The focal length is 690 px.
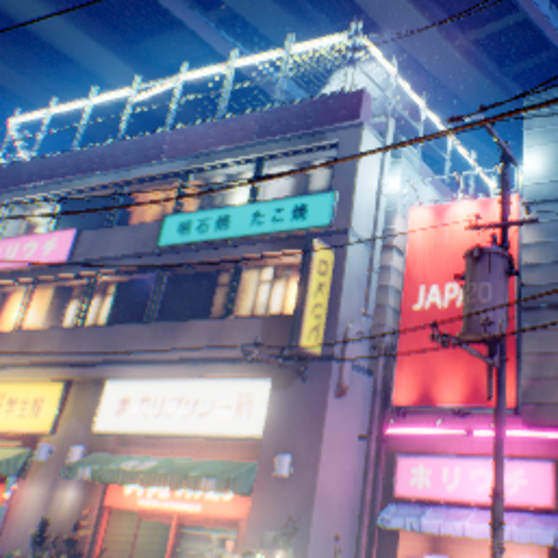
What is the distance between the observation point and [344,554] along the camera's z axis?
15.9 meters

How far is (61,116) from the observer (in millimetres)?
48036

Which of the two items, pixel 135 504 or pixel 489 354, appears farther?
pixel 135 504

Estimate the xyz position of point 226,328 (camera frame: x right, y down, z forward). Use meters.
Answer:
(-1.14, 1.12, 18.14)

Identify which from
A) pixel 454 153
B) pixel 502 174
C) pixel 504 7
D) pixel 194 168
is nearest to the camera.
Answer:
pixel 502 174

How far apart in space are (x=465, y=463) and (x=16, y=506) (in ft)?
39.2

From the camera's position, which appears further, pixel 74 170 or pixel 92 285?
pixel 74 170

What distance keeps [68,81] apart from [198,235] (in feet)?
99.3

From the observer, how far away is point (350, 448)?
16298mm

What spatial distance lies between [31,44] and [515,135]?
2911cm

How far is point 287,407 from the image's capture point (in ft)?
53.4

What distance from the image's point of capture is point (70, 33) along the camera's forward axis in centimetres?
3841

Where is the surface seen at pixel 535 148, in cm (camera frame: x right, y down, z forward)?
(619, -311, 1584)

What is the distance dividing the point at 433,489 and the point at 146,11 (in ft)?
102

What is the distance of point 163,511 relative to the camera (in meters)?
17.8

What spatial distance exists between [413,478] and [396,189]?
274 inches

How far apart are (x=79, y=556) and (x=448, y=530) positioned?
29.0 feet

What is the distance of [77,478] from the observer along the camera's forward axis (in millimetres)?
19927

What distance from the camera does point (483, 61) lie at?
33.3 m

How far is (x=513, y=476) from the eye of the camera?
14.9 metres

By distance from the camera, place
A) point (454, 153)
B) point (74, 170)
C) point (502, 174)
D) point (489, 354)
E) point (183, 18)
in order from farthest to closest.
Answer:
point (454, 153), point (183, 18), point (74, 170), point (502, 174), point (489, 354)

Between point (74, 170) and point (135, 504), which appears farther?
point (74, 170)

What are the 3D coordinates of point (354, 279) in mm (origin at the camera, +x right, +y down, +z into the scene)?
(1867, -35, 16815)
